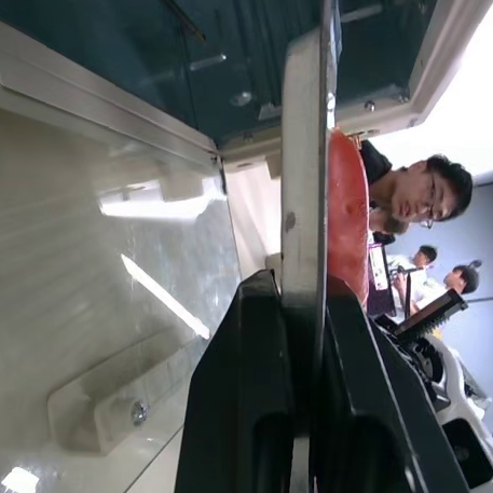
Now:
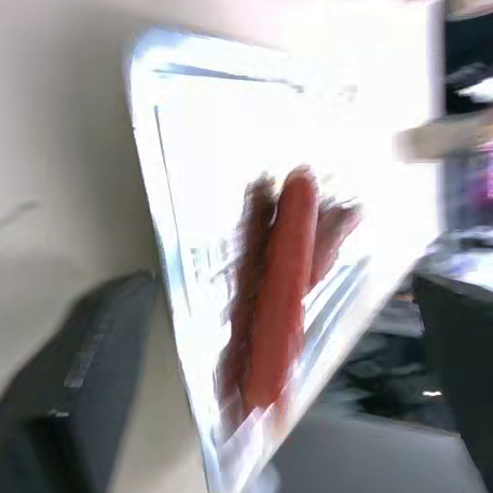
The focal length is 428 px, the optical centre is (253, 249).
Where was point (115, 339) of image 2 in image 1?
on the gripper
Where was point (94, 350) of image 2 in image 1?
on the gripper
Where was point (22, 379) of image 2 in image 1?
on the gripper
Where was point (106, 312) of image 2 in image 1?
on the gripper
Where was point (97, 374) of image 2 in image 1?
on the gripper
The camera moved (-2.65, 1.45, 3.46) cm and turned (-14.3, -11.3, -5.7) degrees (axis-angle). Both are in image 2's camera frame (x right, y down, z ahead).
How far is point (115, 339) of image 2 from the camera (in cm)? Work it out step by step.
Same point in image 1: it moves with the camera, so can't triangulate
Depth by eye ≈ 7.2 cm
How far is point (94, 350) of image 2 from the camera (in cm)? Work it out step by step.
Same point in image 1: it moves with the camera, so can't triangulate
Depth by eye ≈ 6.4 cm
